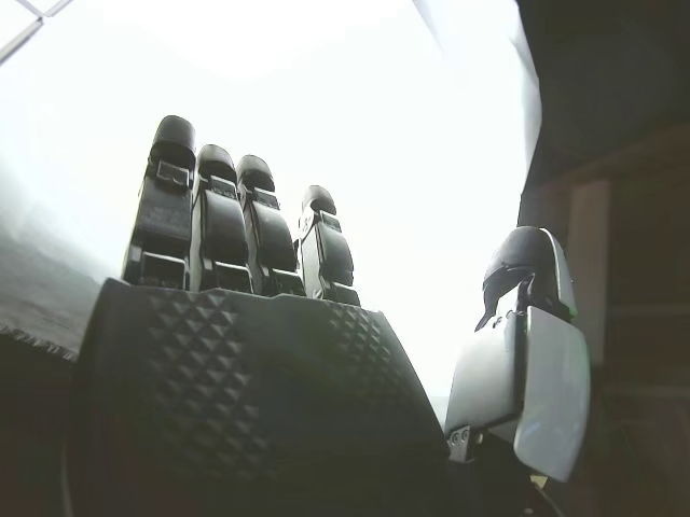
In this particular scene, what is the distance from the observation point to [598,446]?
1957 millimetres

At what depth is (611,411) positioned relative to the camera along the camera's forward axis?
1.942m
